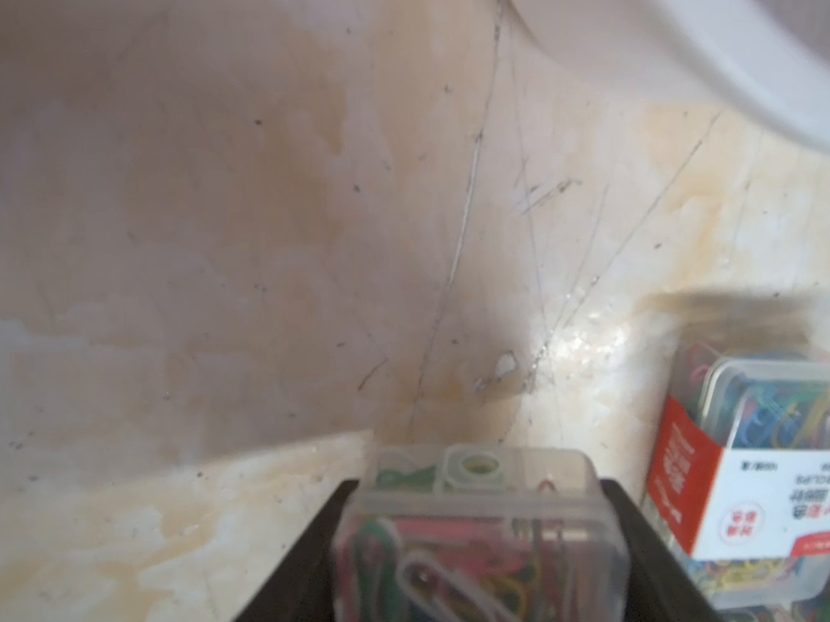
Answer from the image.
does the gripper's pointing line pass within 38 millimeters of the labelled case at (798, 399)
no
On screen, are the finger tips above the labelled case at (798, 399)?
No.
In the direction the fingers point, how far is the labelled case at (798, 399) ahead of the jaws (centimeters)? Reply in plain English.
The along-axis distance from the fingertips to the labelled case at (798, 399) works out to 2.0 centimeters.
